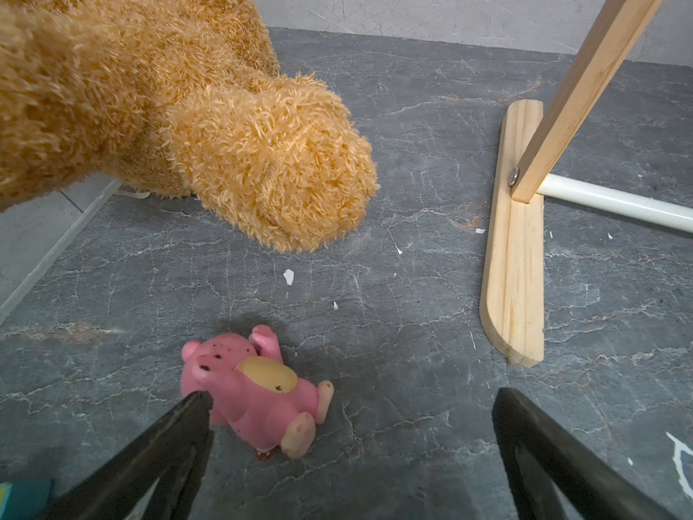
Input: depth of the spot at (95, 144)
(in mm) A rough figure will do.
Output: Its depth is about 122 mm.
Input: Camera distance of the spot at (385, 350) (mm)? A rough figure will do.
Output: That's 156 mm.
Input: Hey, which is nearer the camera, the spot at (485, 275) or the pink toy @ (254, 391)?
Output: The pink toy @ (254, 391).
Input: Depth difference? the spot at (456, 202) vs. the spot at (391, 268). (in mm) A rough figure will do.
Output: Approximately 28 mm.
